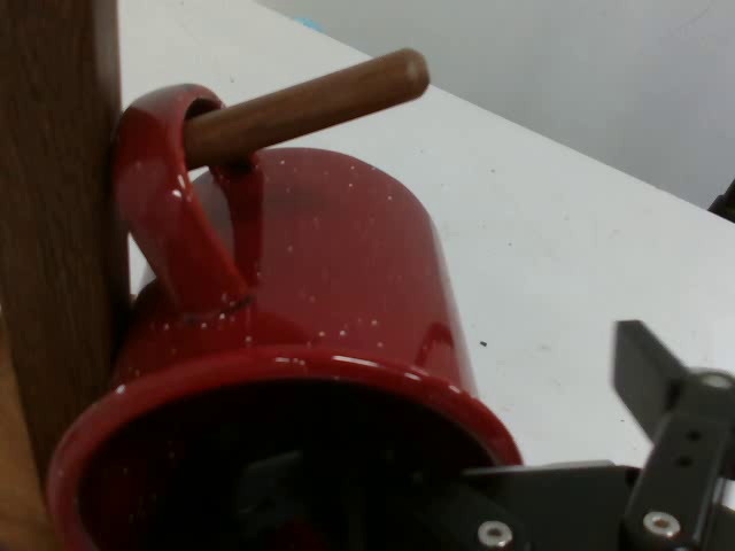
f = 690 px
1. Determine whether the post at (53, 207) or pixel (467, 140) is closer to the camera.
The post at (53, 207).
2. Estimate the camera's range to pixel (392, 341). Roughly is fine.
132 millimetres.
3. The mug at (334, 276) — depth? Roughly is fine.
143 millimetres.
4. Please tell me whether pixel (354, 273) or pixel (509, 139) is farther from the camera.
Pixel (509, 139).
